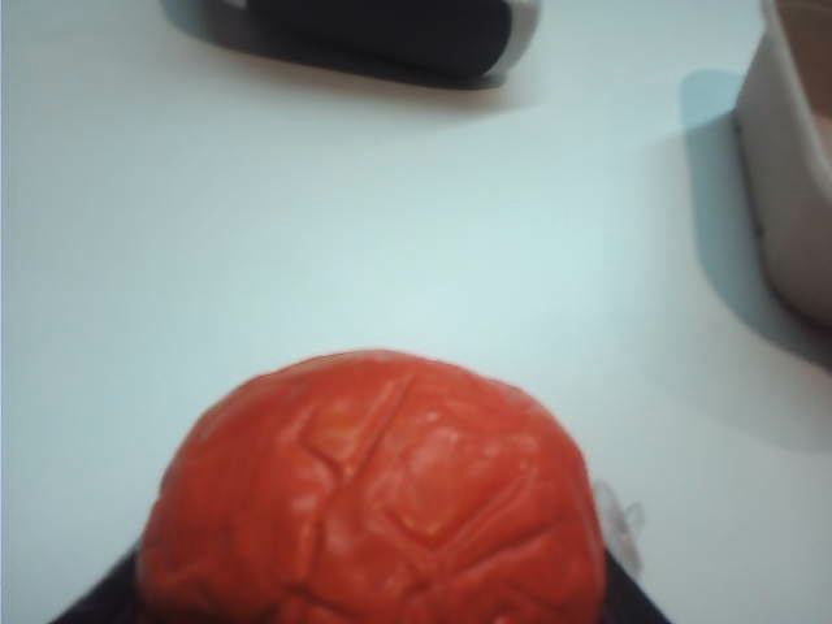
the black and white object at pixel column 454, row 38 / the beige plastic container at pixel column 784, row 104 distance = 12.6 centimeters
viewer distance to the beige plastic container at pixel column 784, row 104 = 21.8 centimeters
